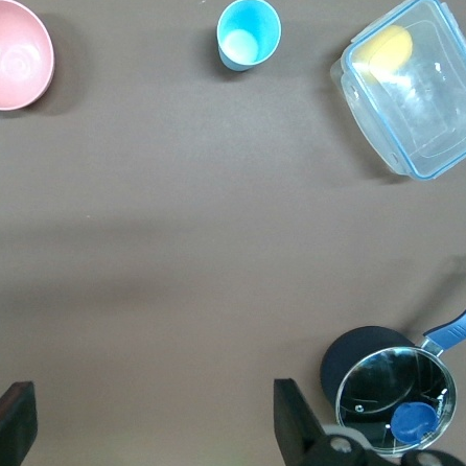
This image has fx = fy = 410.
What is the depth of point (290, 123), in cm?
58.0
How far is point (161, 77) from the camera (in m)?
0.568
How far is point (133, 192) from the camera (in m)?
0.598
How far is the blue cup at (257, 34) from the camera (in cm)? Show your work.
Actual size ≈ 8.3 cm
Opposite edges: (217, 34), (280, 34)
Apparent size = 280 − 217 = 63 px
Depth = focal length × actual size ÷ apparent size = 410 × 8.3 ÷ 63 = 54.0 cm
